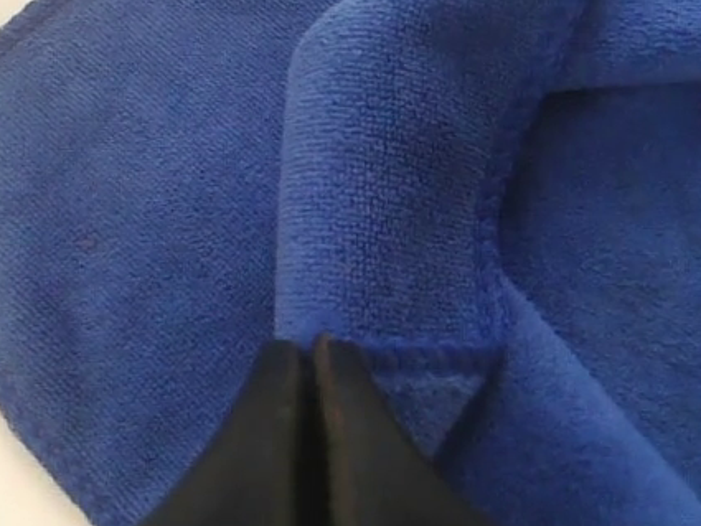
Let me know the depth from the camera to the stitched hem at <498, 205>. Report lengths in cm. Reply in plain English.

Depth: 16cm.

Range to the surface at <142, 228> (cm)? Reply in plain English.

Roughly 18cm.

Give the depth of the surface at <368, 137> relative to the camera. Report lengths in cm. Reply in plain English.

Close to 14cm.

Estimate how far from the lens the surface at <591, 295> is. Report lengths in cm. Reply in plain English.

Close to 17cm.

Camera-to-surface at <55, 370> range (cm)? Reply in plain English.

Close to 17cm.

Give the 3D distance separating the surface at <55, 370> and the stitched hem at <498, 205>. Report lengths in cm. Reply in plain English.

It's about 10cm.

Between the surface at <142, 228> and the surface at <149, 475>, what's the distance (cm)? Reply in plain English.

About 5cm apart.

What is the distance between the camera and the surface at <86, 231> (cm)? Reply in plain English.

I'd estimate 18cm.

